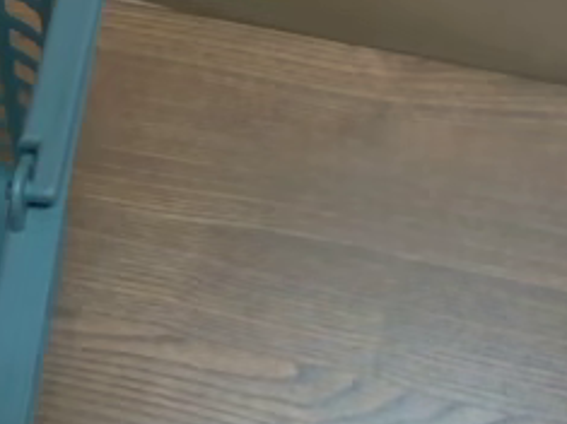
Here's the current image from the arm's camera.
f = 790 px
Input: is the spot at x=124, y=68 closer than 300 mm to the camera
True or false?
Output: false
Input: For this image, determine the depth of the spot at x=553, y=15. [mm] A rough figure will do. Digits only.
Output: 587
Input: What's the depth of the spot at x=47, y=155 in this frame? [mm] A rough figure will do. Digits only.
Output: 233
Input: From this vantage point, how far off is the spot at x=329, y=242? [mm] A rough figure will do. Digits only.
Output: 547
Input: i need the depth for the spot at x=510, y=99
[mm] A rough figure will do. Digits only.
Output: 618
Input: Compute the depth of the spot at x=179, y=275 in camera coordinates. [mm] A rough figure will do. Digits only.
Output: 520
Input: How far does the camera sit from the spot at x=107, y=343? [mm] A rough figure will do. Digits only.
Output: 492
